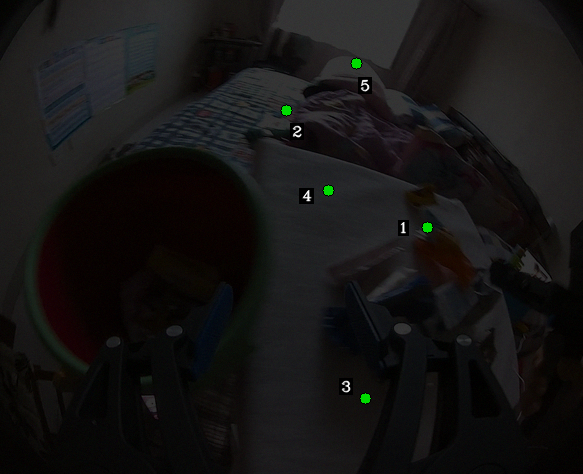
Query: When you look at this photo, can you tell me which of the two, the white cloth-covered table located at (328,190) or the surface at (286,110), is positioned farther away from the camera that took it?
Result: The surface at (286,110) is farther.
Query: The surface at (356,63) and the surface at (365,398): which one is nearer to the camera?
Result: I'd say the surface at (365,398).
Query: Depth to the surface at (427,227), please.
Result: I'd estimate 10.7 inches.
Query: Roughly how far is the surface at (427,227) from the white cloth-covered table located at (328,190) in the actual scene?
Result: Roughly 6.1 inches.
